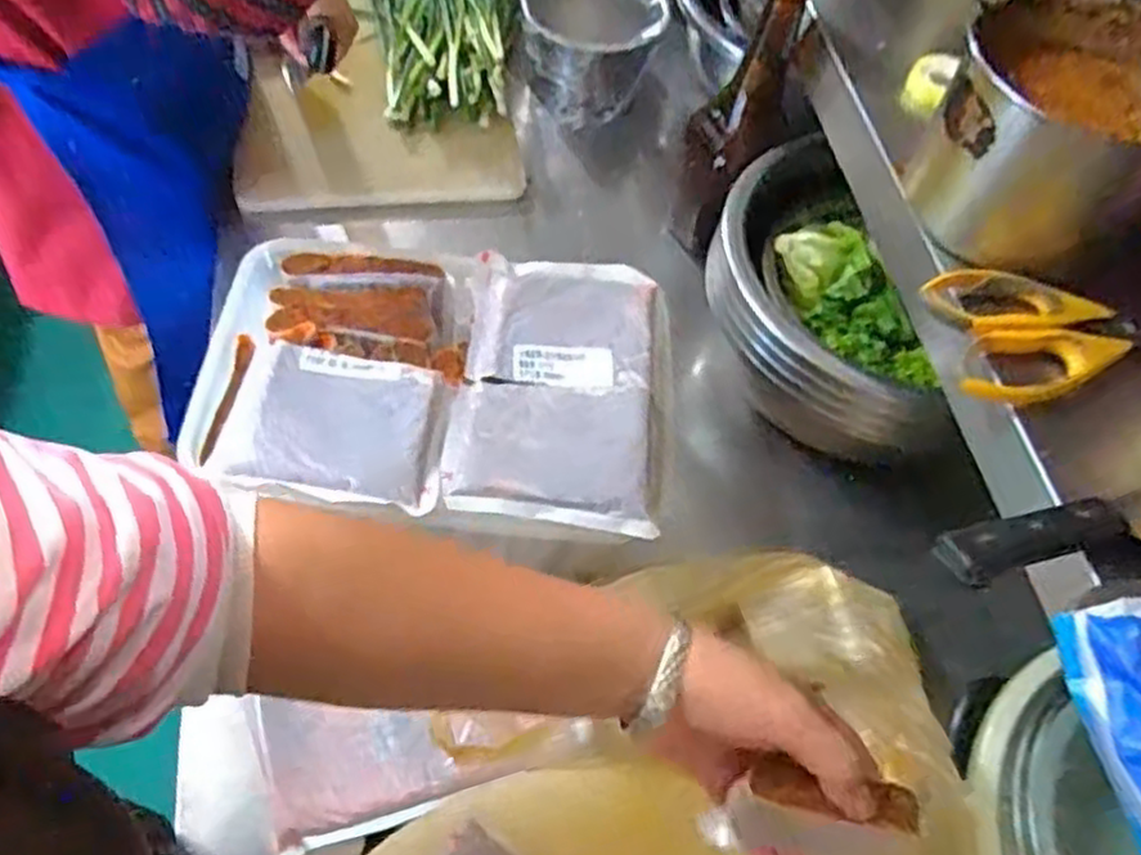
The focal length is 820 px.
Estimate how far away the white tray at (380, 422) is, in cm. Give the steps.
Endpoints: (197, 381), (668, 425)
Physical size ≈ 33.4 cm
Size in pixels = √((668 - 197)² + (425 - 381)²) = 473 px
Depth = focal length · physical size / size in pixels = 820 · 33.4 / 473 = 57.9 cm
